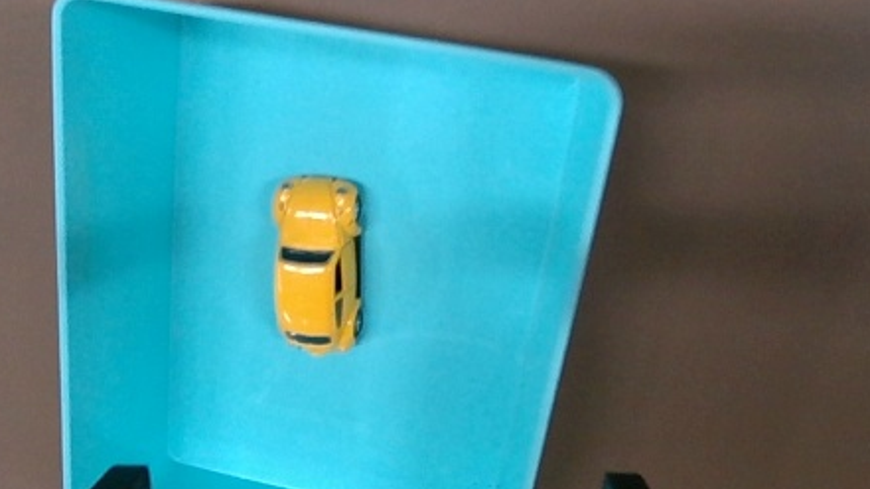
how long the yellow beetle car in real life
10.2 centimetres
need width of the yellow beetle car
4.7 centimetres
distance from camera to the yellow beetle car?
41.5 centimetres
